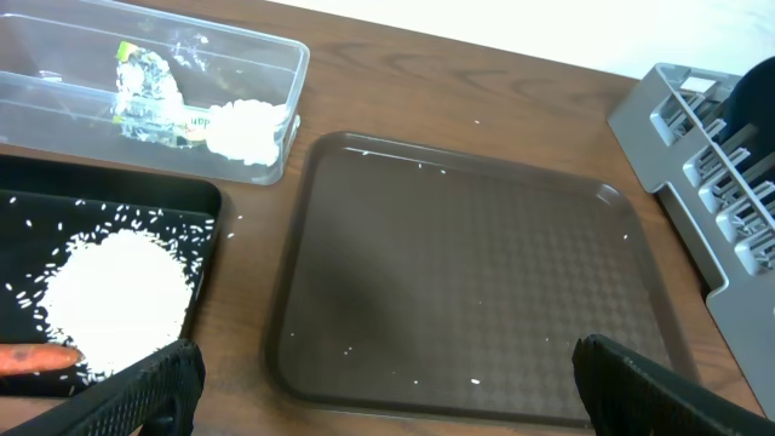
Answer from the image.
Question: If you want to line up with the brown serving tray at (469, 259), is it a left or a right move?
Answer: Right.

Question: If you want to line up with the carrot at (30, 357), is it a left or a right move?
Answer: Left.

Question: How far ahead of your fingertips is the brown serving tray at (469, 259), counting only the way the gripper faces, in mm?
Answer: Approximately 282 mm.

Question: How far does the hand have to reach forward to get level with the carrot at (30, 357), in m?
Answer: Approximately 0.131 m.

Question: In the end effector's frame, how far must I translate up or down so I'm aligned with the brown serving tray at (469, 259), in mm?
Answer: 148 mm down.

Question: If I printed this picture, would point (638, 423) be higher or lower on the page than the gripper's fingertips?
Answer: Lower.

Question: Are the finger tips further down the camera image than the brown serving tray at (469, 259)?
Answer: Yes.

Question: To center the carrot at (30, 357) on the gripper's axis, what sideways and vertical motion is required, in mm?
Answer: 252 mm left / 136 mm down.

